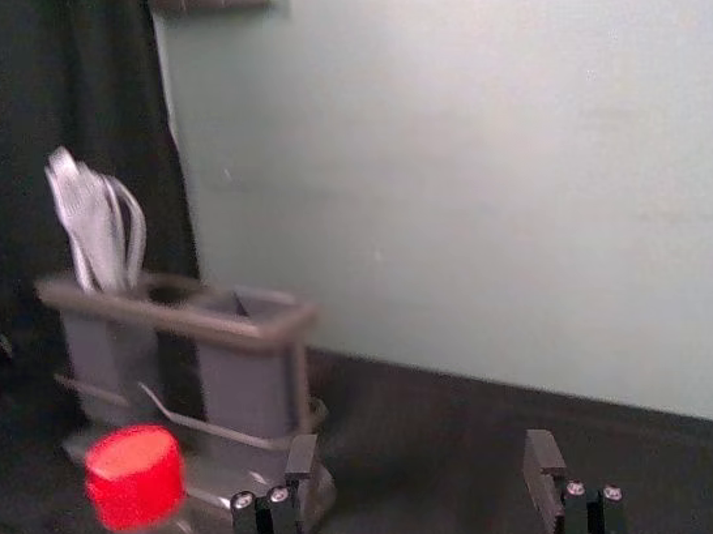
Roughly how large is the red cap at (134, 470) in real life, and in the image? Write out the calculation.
True span: about 3.5 cm
Endpoints: (132, 426), (137, 528)
Apparent span = sqrt((137 - 132)^2 + (528 - 426)^2) = 102 px
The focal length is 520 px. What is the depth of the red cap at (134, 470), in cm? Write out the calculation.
Depth = focal length * true span / apparent span = 520 * 3.5 / 102 = 17.8 cm
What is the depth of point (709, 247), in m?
0.70
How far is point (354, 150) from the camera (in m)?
0.87
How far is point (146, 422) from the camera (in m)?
0.44
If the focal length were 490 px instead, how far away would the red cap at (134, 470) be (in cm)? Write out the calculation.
Depth = focal length * true span / apparent span = 490 * 3.5 / 102 = 16.8 cm
